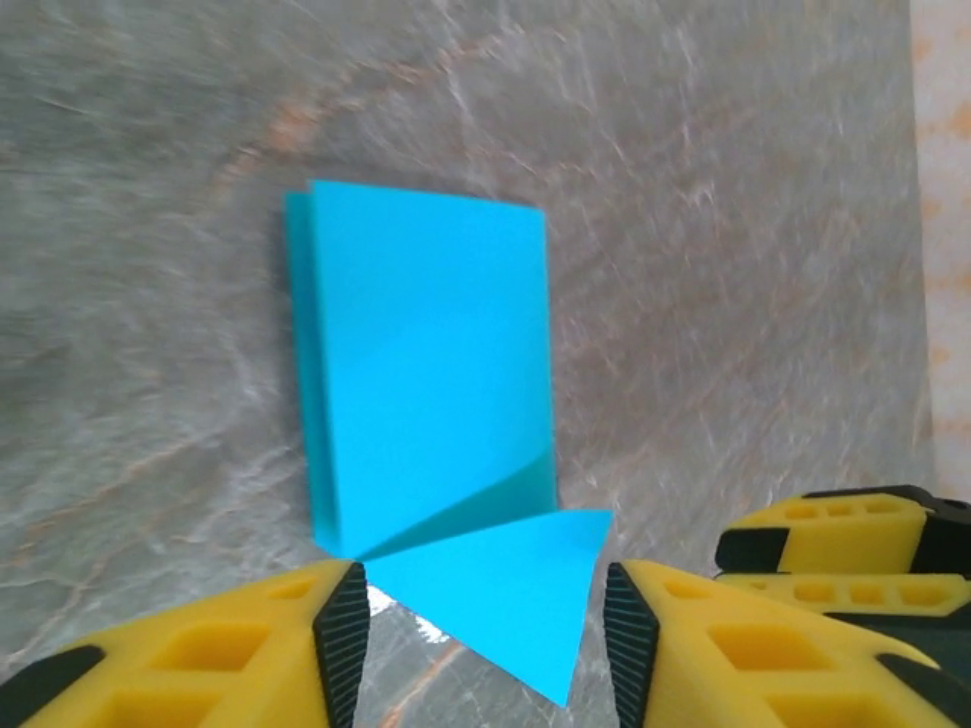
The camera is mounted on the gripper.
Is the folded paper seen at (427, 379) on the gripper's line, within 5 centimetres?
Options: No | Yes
Yes
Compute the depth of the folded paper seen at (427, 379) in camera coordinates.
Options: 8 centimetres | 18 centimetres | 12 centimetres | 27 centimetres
18 centimetres
